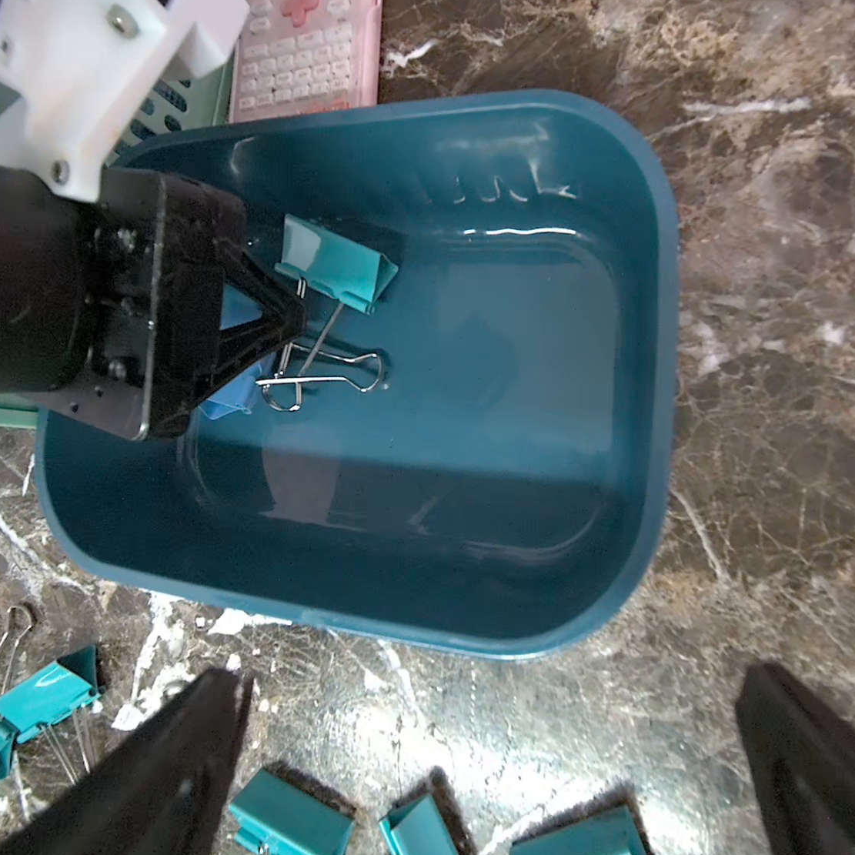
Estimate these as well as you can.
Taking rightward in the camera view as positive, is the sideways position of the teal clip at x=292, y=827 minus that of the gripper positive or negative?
negative
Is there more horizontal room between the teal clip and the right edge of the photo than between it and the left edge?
yes
